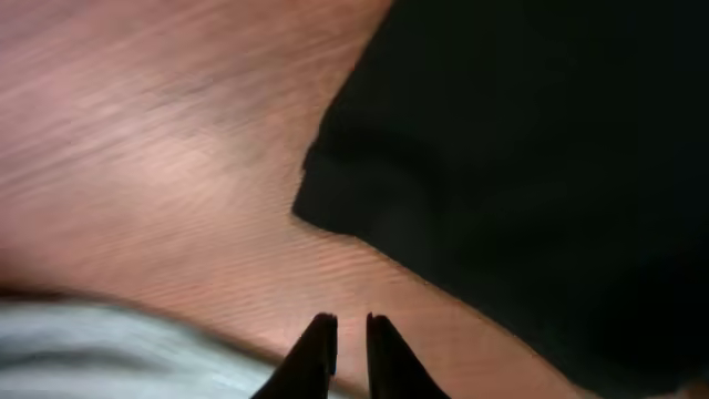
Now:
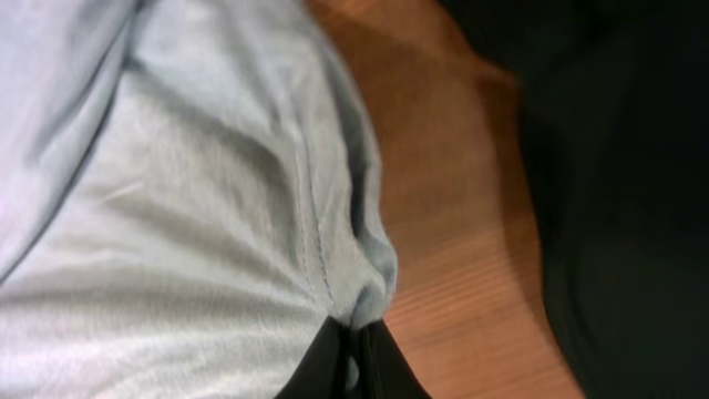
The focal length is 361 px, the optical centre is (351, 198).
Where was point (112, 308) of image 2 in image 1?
out of view
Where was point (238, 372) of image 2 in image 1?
out of view
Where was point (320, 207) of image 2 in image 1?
out of view
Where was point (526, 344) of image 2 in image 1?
out of view
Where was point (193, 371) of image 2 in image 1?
out of view
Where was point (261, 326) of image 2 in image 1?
out of view
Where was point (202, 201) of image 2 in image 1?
out of view
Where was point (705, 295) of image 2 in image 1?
out of view
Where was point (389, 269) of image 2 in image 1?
out of view
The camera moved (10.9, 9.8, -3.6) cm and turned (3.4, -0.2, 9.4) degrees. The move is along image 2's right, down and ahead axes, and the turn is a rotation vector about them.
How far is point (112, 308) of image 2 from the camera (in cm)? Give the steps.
Match in image 1: out of view, so can't triangulate
Estimated depth ≈ 21.5 cm
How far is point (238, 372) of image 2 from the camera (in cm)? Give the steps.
Match in image 1: out of view, so can't triangulate
Estimated depth ≈ 20.8 cm
